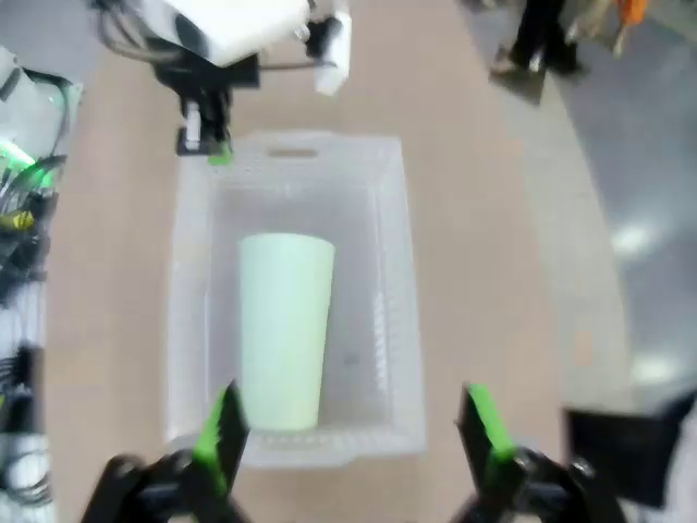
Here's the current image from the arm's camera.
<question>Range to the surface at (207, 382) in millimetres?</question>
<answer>366</answer>
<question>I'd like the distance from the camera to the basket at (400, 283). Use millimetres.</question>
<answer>375</answer>
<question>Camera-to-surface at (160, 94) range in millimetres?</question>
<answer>440</answer>
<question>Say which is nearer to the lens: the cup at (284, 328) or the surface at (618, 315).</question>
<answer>cup at (284, 328)</answer>
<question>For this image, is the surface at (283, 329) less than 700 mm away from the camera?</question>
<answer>Yes.</answer>
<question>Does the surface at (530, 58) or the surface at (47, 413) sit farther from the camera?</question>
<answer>surface at (530, 58)</answer>
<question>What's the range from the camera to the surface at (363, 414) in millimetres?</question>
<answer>375</answer>
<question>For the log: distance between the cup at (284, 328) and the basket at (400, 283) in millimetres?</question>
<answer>129</answer>
